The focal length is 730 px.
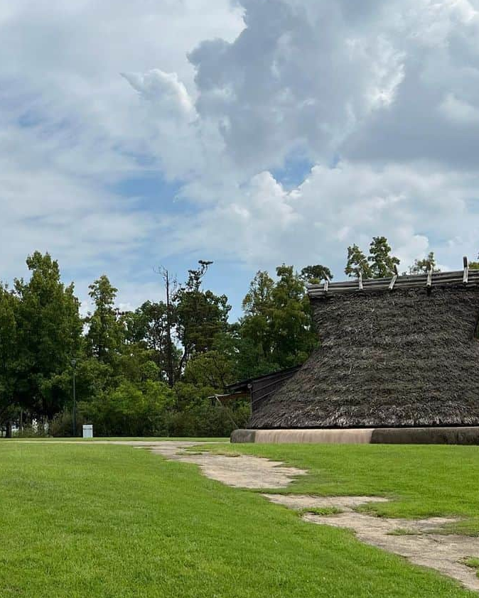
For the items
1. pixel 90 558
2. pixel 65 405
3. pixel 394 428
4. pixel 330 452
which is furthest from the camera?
pixel 65 405

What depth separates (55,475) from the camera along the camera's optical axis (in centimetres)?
1104

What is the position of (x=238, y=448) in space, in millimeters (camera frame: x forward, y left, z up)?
(19679, 19, -4036)

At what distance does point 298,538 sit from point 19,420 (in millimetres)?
59985

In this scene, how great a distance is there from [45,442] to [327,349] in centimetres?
1021

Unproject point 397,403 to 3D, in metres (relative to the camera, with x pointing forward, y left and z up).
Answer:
(21.93, -4.81, -3.18)

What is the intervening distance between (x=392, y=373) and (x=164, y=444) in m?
7.69

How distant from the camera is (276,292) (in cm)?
5333

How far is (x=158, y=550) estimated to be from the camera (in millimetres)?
6916

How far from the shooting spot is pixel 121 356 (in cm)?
5143

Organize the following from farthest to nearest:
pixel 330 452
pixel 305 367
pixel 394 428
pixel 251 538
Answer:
pixel 305 367 → pixel 394 428 → pixel 330 452 → pixel 251 538

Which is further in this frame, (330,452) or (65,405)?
(65,405)

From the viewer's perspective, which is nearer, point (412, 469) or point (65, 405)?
point (412, 469)

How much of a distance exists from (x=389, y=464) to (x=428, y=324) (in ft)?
38.8

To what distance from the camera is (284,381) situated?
2831 centimetres

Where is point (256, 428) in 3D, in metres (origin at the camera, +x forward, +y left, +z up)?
(23.41, -0.55, -4.17)

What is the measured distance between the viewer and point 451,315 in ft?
87.3

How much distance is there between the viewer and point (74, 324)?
5108 cm

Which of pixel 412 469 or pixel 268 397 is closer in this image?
pixel 412 469

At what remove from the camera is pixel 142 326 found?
6792 centimetres

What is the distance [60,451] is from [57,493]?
729 cm

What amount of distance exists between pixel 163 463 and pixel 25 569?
30.2 ft

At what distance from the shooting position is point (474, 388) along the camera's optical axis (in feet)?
72.3
